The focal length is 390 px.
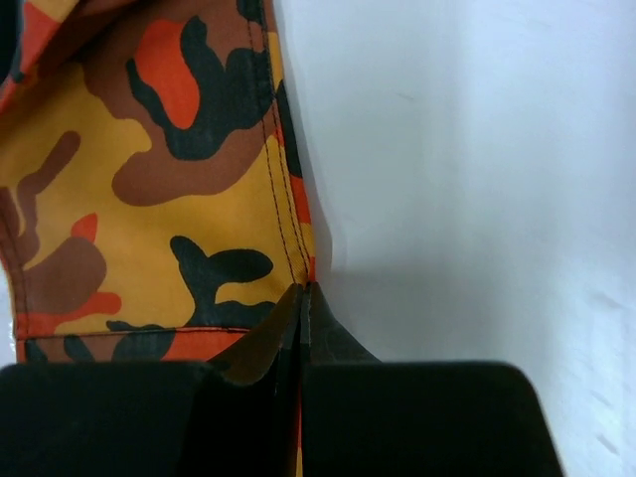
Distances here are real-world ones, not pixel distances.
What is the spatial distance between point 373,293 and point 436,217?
3.6 centimetres

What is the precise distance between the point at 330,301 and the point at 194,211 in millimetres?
73

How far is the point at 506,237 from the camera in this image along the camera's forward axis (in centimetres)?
12.7

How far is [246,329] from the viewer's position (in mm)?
167

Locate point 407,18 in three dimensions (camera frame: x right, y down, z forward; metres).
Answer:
(0.031, -0.079, 0.138)

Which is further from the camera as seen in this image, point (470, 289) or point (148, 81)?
point (148, 81)

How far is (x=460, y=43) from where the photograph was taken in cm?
13.1

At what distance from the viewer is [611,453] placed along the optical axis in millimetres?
116

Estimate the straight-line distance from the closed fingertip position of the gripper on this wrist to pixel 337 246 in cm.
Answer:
2.1

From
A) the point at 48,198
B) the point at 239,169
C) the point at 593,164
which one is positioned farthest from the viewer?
the point at 48,198

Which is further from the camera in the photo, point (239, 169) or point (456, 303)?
point (239, 169)

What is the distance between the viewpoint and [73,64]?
0.19 m

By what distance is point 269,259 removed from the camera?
0.527ft

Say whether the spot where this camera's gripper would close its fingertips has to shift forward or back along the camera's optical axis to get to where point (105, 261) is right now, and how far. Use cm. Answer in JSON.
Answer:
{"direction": "forward", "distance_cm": 4.3}

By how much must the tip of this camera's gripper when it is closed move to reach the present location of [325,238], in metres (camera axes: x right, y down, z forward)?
(0.007, -0.020, 0.003)

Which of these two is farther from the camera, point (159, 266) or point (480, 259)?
point (159, 266)

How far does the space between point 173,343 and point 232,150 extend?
3.63 inches

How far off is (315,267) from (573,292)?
0.09 m

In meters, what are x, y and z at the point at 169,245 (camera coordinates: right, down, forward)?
(-0.069, 0.002, 0.178)

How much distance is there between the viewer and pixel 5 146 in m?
0.20

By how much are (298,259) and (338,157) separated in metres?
0.04

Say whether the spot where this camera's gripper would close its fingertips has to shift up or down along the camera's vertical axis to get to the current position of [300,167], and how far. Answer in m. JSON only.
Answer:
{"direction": "up", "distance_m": 0.048}

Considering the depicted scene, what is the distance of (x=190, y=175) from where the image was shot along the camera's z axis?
172 millimetres

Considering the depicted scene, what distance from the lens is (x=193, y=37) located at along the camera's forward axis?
0.17 meters

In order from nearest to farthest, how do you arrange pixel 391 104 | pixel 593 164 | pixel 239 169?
1. pixel 593 164
2. pixel 391 104
3. pixel 239 169

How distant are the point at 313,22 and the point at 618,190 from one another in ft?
0.40

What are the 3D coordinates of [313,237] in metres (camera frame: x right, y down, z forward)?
(-0.003, -0.002, 0.154)
